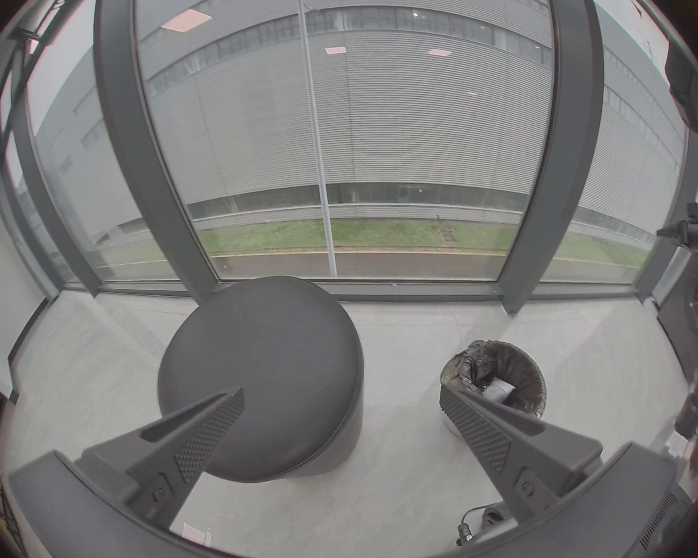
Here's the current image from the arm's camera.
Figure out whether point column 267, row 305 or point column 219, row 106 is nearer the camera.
Point column 267, row 305
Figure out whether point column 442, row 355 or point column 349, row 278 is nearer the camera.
Point column 442, row 355
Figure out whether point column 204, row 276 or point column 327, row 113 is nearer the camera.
Point column 327, row 113
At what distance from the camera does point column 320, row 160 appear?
62.6cm
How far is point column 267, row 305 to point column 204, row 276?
80.6cm
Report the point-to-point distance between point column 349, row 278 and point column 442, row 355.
50.0cm
